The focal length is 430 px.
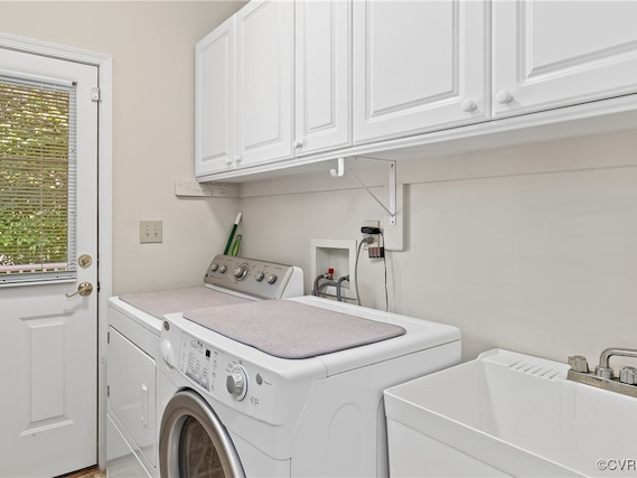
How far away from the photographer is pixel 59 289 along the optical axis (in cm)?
197

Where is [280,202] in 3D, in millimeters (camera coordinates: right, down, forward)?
(-200, -192, 2228)

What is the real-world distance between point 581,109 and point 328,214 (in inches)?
46.0

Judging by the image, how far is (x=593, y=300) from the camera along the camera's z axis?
1.17m

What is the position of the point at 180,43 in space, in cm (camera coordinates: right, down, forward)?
(-74, -105, 228)

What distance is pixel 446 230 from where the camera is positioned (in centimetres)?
150

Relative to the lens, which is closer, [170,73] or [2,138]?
[2,138]

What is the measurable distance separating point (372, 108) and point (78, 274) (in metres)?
1.59

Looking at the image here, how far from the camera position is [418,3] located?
1177 millimetres

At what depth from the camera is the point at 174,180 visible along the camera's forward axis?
2.28m

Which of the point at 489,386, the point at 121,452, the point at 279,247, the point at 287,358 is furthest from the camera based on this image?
the point at 279,247

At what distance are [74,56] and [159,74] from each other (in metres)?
0.39

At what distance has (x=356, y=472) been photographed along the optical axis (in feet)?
3.49

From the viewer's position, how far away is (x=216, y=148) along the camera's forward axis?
211cm

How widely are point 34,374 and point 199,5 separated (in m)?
2.04

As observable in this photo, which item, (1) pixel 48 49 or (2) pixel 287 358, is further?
(1) pixel 48 49

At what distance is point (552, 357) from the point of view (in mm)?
1256

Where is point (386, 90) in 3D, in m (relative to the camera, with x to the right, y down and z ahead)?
(0.20, -0.44, 1.27)

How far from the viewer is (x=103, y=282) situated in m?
2.07

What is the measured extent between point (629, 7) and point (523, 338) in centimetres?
89

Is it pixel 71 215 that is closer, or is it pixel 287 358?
pixel 287 358

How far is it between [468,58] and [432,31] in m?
0.15

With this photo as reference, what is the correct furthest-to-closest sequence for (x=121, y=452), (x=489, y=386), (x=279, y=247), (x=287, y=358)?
(x=279, y=247)
(x=121, y=452)
(x=489, y=386)
(x=287, y=358)
